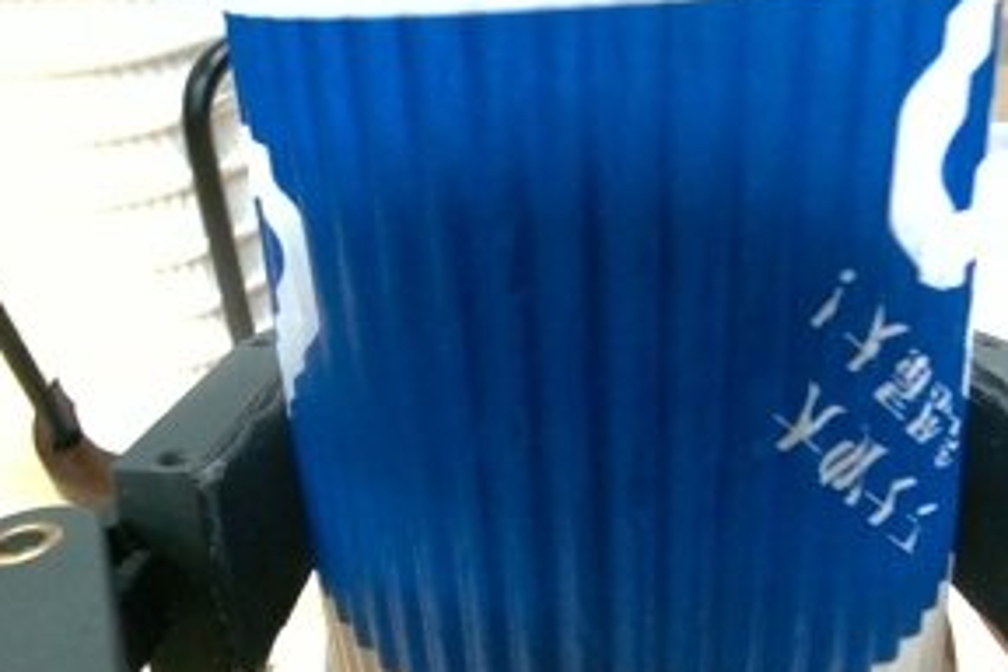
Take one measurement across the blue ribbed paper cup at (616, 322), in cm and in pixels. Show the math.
Actual span ~ 5.4 cm
Endpoints: (278, 322), (967, 322)
Apparent span = 967 - 278 = 689 px
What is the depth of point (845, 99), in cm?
4.5
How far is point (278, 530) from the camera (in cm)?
7.4
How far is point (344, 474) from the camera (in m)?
0.06
